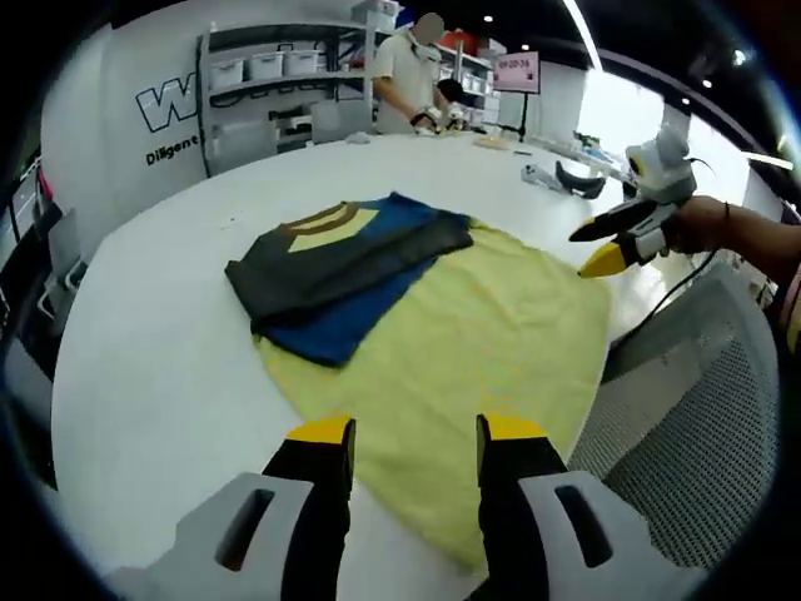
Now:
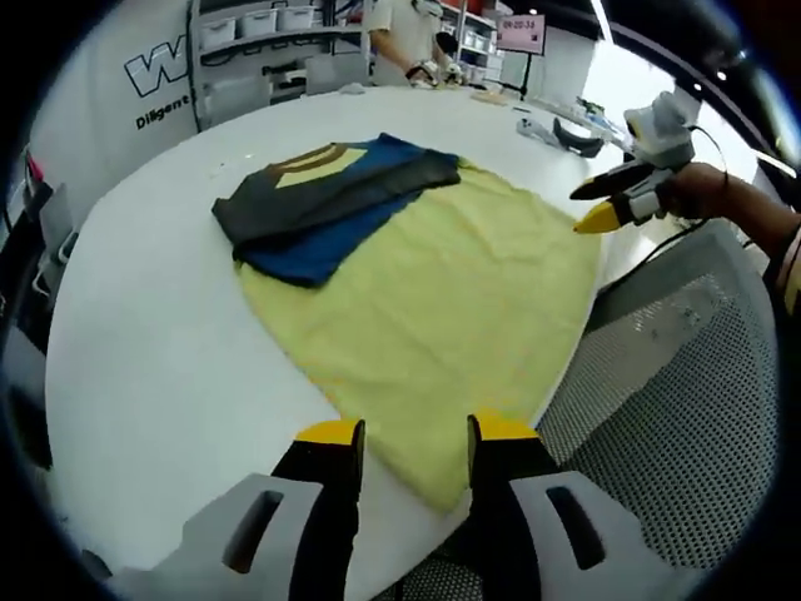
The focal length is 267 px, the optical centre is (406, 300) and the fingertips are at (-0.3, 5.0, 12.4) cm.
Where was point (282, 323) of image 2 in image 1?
[307, 402]
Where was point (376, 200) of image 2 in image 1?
[392, 270]
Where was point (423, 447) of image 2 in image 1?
[449, 516]
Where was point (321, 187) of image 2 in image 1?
[335, 253]
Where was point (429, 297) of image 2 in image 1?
[450, 372]
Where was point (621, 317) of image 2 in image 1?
[633, 369]
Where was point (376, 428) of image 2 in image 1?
[403, 501]
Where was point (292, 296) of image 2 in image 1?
[314, 375]
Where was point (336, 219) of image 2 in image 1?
[353, 292]
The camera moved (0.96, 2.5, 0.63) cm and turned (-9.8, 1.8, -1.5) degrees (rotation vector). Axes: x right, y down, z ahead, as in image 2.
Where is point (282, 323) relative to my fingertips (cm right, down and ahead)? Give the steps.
Match in image 1: (307, 402)
Lens distortion: too large to triangulate
Depth by eye ≈ 18.0 cm
Right of the camera ≈ -9.2 cm
Down from the camera ≈ 1.7 cm
Offset = (right, down, depth) - fingertips = (-9.2, 1.7, 18.0) - (-0.3, 5.0, 12.4) = (-8.9, -3.3, 5.6) cm
If I closed now, would that point be between the fingertips? no
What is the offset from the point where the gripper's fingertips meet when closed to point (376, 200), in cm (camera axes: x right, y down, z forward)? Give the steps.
Match in image 1: (392, 270)
Lens distortion: too large to triangulate
Depth by eye ≈ 27.5 cm
Right of the camera ≈ -3.4 cm
Down from the camera ≈ -10.8 cm
Offset = (right, down, depth) - fingertips = (-3.4, -10.8, 27.5) - (-0.3, 5.0, 12.4) = (-3.1, -15.8, 15.1) cm
If I closed now, would that point be between the fingertips? no
